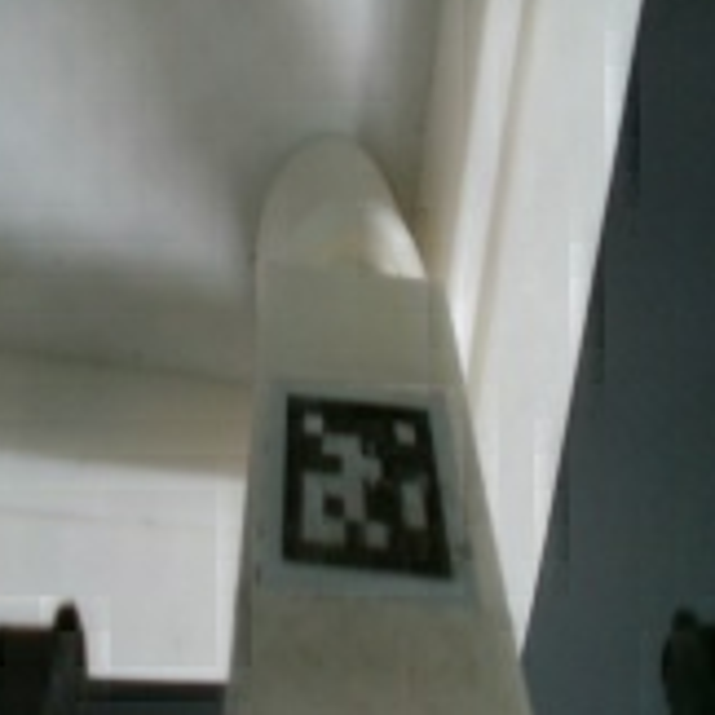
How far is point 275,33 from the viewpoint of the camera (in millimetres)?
142

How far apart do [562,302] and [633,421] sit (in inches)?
2.32

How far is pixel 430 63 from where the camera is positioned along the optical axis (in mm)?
151

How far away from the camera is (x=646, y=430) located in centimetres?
18.9

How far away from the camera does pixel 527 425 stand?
0.145m

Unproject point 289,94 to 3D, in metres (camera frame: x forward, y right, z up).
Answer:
(0.146, -0.014, 0.031)

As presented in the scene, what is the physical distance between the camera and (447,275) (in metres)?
0.136

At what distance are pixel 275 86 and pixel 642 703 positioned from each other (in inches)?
5.85

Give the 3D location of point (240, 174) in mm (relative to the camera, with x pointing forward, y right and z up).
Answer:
(148, -25, 22)

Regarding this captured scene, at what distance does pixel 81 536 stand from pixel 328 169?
2.45 inches

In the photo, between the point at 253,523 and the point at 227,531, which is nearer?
the point at 253,523

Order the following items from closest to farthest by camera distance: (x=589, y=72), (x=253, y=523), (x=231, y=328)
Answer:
1. (x=253, y=523)
2. (x=589, y=72)
3. (x=231, y=328)

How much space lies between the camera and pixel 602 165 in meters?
0.134

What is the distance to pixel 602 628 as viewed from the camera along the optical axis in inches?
7.89

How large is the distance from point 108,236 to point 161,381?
0.83 inches

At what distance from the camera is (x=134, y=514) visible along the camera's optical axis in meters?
0.133

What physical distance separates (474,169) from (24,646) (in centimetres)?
8.8

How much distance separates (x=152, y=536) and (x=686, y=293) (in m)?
0.135

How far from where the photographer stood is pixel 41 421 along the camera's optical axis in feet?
0.441

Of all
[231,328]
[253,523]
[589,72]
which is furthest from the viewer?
[231,328]

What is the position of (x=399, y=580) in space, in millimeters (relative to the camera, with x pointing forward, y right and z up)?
(80, 5, -14)

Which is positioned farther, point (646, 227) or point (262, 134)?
point (646, 227)

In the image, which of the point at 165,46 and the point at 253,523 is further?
the point at 165,46
